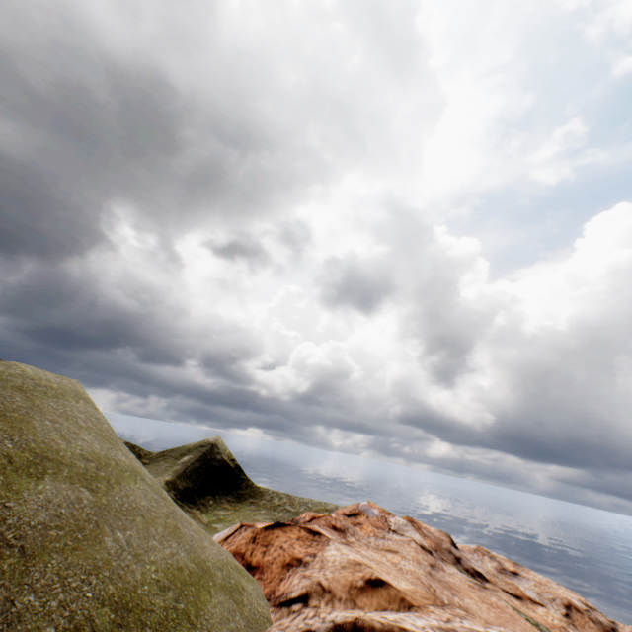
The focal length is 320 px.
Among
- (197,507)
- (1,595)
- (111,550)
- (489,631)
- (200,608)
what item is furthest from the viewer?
(197,507)

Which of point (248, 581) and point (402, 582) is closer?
point (248, 581)

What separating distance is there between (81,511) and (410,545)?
16.9 m

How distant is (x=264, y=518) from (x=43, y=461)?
2023 cm

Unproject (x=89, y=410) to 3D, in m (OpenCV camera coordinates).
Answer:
(-7.47, 3.11, 10.41)

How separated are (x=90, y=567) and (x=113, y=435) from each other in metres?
5.26

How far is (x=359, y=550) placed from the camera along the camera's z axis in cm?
1404

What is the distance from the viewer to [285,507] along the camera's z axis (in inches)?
982

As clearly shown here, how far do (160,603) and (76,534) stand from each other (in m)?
2.16

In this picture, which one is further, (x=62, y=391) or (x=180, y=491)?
(x=180, y=491)

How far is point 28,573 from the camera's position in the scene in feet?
16.5

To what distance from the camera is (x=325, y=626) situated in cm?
816

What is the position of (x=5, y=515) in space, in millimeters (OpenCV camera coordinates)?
(-5348, 3443, 5441)

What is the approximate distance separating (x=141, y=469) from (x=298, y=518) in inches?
396

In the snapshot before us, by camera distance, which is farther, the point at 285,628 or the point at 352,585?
the point at 352,585

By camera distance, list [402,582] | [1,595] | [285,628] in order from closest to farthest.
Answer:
[1,595] < [285,628] < [402,582]

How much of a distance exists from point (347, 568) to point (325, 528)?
415 cm

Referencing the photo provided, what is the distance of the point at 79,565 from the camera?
5.64m

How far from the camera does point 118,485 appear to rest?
810 cm

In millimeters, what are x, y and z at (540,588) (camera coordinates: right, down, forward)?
(19584, 23716, 27547)

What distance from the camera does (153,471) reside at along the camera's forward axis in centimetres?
2552

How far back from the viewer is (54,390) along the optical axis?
9.68 m

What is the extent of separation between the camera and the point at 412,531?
19250 mm
